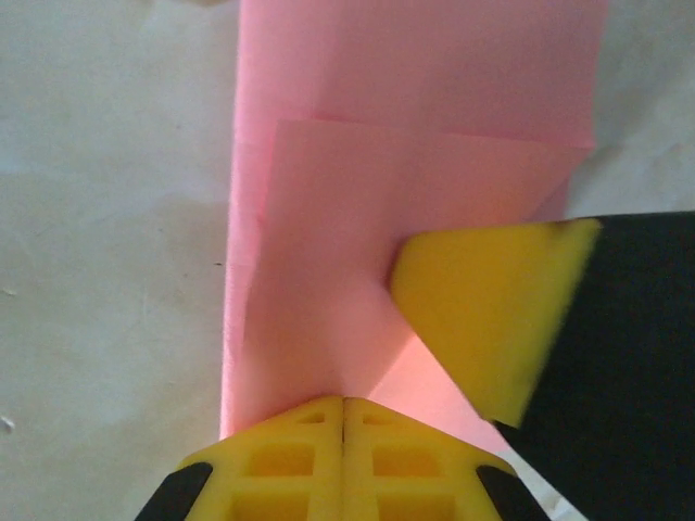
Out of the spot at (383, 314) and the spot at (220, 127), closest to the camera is the spot at (220, 127).
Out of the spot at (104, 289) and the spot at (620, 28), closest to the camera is the spot at (104, 289).
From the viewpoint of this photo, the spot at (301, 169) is 77 millimeters away.
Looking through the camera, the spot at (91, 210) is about 62 millimeters away.
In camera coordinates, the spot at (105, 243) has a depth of 64 millimeters.
